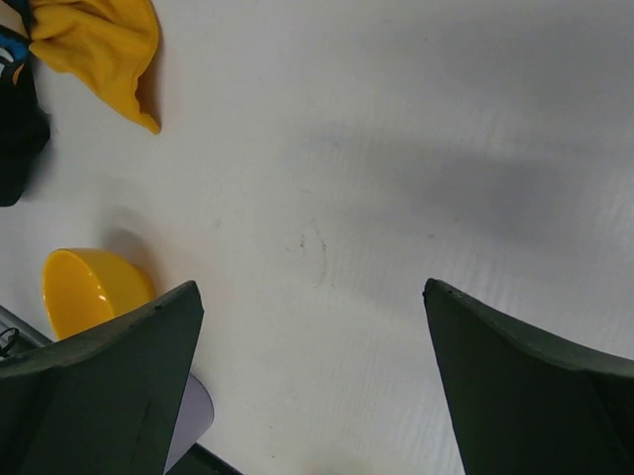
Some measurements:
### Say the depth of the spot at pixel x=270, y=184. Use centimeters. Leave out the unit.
26.1

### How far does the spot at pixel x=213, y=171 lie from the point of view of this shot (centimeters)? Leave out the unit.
28.7

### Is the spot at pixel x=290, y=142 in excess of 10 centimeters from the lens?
Yep.

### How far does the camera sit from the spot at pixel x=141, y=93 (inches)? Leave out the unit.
12.1

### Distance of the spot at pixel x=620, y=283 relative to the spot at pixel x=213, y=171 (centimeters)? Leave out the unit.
25.3

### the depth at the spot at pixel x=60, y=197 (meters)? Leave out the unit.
0.403

